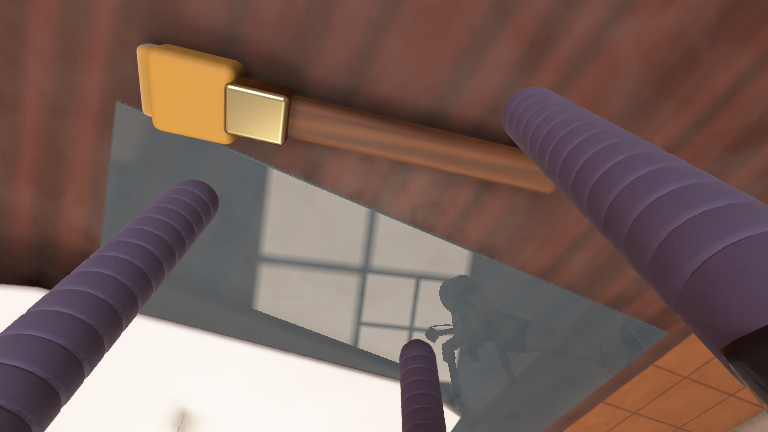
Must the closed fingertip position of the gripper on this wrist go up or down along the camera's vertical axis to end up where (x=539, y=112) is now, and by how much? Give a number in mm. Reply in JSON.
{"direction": "up", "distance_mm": 32}

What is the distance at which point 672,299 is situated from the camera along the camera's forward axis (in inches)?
1.81

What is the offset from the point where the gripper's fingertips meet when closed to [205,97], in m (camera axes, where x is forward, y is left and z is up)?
(0.082, 0.108, 0.079)

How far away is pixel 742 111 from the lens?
0.256 meters

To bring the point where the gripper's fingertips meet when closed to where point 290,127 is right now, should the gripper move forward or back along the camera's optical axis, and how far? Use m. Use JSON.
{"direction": "forward", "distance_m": 0.098}

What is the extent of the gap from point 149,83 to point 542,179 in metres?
0.267

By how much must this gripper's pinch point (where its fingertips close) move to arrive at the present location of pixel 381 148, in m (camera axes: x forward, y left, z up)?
(0.107, 0.000, 0.052)

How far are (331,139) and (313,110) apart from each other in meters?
0.022

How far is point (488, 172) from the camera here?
0.258 m

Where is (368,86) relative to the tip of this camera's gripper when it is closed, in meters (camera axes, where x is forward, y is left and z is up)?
(0.106, 0.009, 0.095)

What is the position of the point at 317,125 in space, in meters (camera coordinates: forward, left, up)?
(0.239, 0.044, 0.060)

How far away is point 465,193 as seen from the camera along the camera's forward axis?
0.950 feet

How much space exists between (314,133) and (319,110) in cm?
1.6

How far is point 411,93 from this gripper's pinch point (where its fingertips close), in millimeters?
143

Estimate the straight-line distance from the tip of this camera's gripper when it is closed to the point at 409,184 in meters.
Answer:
0.149

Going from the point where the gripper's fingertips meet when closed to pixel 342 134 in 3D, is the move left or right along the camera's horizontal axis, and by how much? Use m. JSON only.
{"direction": "left", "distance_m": 0.026}

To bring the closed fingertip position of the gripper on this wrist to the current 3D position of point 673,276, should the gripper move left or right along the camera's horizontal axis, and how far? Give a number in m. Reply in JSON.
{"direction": "right", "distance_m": 0.038}

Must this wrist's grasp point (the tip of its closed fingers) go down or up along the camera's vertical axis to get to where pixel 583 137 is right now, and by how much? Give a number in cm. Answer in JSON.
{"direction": "up", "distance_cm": 2.2}

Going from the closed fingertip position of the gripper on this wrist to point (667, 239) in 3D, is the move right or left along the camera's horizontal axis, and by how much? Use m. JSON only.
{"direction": "right", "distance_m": 0.039}

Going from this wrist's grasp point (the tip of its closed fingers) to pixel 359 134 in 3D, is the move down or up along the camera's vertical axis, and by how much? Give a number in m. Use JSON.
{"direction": "up", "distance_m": 0.061}
